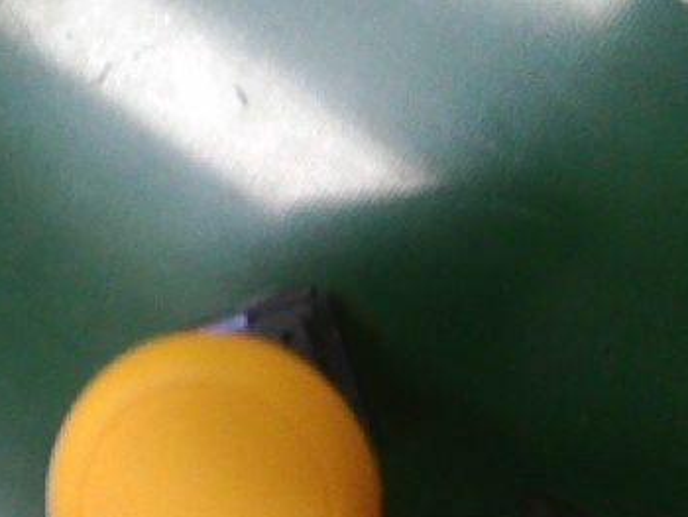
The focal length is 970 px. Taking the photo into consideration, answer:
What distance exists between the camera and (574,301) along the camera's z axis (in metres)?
0.177

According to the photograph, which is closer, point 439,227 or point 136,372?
point 136,372

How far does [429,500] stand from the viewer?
0.586 ft

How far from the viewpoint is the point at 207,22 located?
18.0 centimetres

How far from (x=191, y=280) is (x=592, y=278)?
72mm

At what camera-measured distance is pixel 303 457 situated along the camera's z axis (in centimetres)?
9.9

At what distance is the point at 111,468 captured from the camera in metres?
0.099

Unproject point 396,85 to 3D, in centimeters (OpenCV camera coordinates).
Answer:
(0.9, -3.1, 17.8)

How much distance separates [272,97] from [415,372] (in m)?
0.057

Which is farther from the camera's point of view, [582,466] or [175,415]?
[582,466]

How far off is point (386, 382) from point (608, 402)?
0.039 metres

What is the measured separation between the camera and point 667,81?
17.6cm

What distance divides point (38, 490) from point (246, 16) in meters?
0.098

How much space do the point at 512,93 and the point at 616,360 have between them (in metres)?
0.050

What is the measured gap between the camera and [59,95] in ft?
0.594

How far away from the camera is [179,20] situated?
18.0 cm

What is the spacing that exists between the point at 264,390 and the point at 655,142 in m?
0.103

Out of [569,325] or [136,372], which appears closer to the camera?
[136,372]

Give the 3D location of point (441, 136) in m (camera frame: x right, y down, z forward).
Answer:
(0.017, -0.022, 0.178)

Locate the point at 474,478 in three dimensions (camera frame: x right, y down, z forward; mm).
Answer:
(24, 40, 178)

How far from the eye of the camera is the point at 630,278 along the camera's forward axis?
6.96 inches
